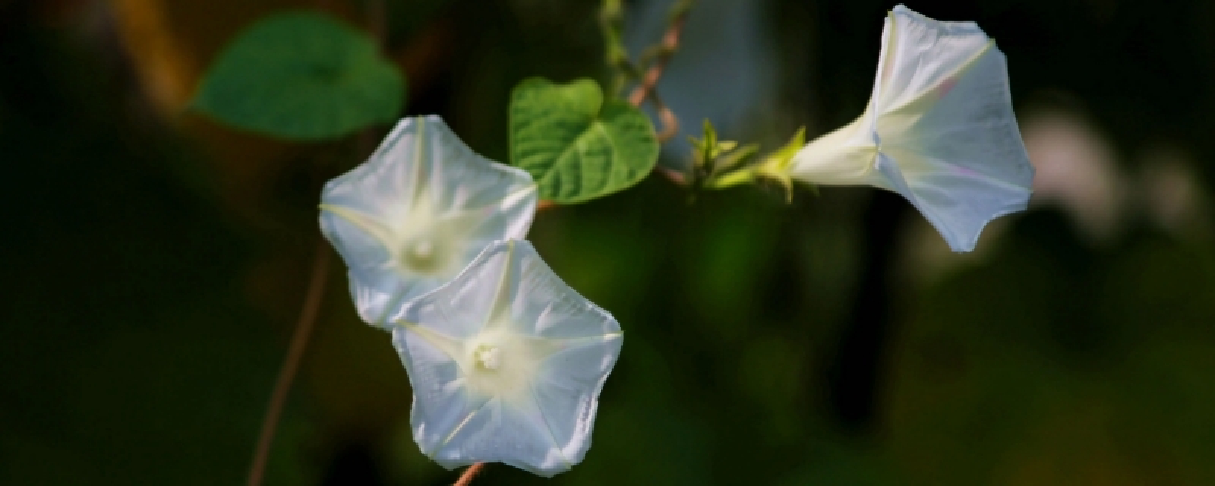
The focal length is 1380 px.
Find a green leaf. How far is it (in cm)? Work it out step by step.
Pixel: (301, 79)
Endpoints: (204, 79), (404, 81)
Size in pixels = sqrt((404 - 204)**2 + (81 - 79)**2) = 200 px
Actual size ~ 2.5 cm
Distance from the camera = focal length * actual size / size in pixels = 1380 * 2.5 / 200 = 17.2 cm
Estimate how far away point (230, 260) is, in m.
0.234
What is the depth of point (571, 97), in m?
0.152
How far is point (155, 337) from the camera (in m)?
0.227
